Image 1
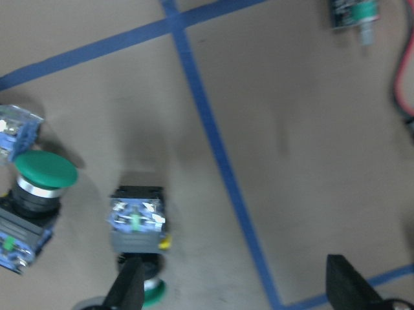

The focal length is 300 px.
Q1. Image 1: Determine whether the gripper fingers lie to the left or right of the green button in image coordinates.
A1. Right.

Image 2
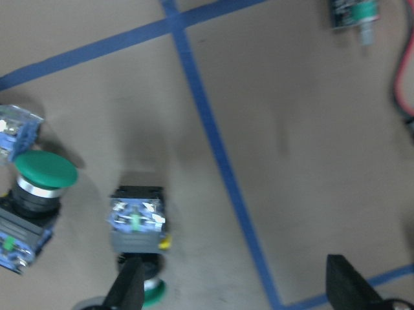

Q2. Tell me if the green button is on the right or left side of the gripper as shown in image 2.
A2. Left.

